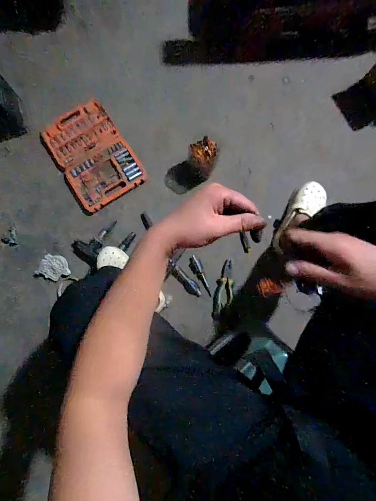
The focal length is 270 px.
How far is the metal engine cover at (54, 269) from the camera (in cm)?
95.1
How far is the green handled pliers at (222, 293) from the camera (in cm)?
90.9
